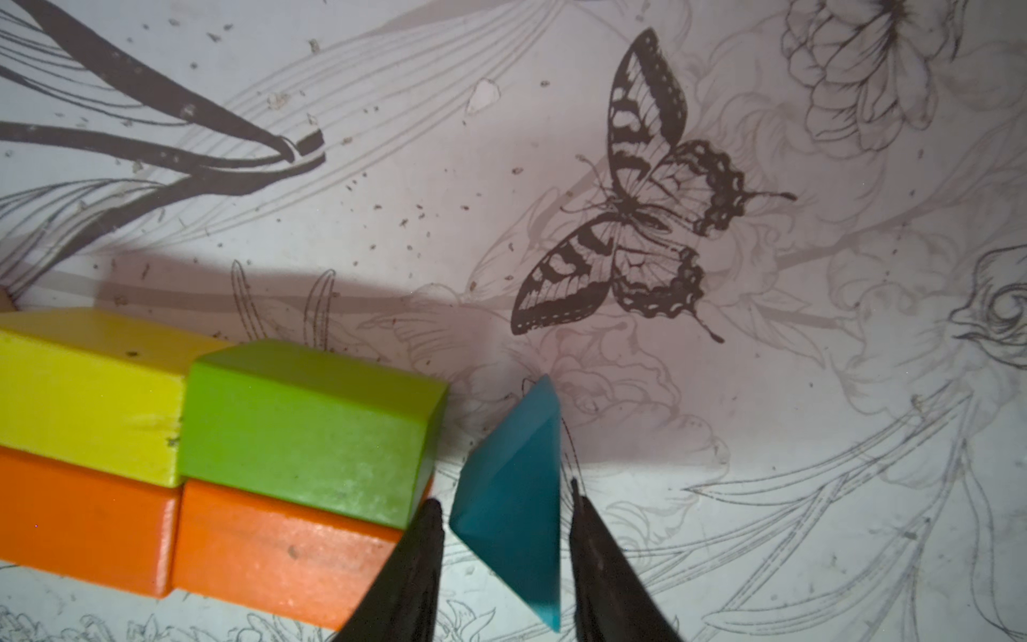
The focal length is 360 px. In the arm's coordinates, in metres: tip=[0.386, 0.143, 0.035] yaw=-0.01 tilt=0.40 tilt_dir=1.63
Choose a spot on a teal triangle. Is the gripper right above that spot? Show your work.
Teal triangle: at (511, 501)
Spot straight below the gripper: (507, 519)
Offset right in the picture ≈ 0.001 m
Offset up in the picture ≈ 0.008 m
Picture right, in the arm's axes = (cos(yaw), sin(yaw)) = (cos(-0.01), sin(-0.01)) = (1.000, -0.010)
Picture up, in the arm's axes = (-sin(yaw), cos(yaw)) = (0.010, 1.000)
Move = offset right × picture right + offset up × picture up = 0.001 × (1.000, -0.010) + 0.008 × (0.010, 1.000) = (0.001, 0.008) m
Target = tip + move = (0.386, 0.143) + (0.001, 0.008) = (0.387, 0.151) m
Distance to move = √(0.001² + 0.008²) = 0.008 m
Lined up (within 0.02 m)? 0.008 < 0.02, so yes
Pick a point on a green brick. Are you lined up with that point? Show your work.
Green brick: at (312, 429)
Spot straight below the gripper: (507, 519)
Offset right in the picture ≈ -0.048 m
Offset up in the picture ≈ 0.025 m
Picture right, in the arm's axes = (cos(yaw), sin(yaw)) = (cos(-0.01), sin(-0.01)) = (1.000, -0.010)
Picture up, in the arm's axes = (-sin(yaw), cos(yaw)) = (0.010, 1.000)
Move = offset right × picture right + offset up × picture up = -0.048 × (1.000, -0.010) + 0.025 × (0.010, 1.000) = (-0.048, 0.025) m
Target = tip + move = (0.386, 0.143) + (-0.048, 0.025) = (0.338, 0.168) m
Distance to move = √((-0.048)² + 0.025²) = 0.054 m
Lined up (within 0.02 m)? 0.054 ≥ 0.02, so no
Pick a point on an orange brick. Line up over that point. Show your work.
Orange brick: at (277, 551)
Spot straight below the gripper: (507, 519)
Offset right in the picture ≈ -0.060 m
Offset up in the picture ≈ -0.007 m
Picture right, in the arm's axes = (cos(yaw), sin(yaw)) = (cos(-0.01), sin(-0.01)) = (1.000, -0.010)
Picture up, in the arm's axes = (-sin(yaw), cos(yaw)) = (0.010, 1.000)
Move = offset right × picture right + offset up × picture up = -0.060 × (1.000, -0.010) + (-0.007) × (0.010, 1.000) = (-0.060, -0.006) m
Target = tip + move = (0.386, 0.143) + (-0.060, -0.006) = (0.326, 0.137) m
Distance to move = √((-0.060)² + (-0.006)²) = 0.060 m
Lined up already (within 0.02 m)? 0.060 ≥ 0.02, so no
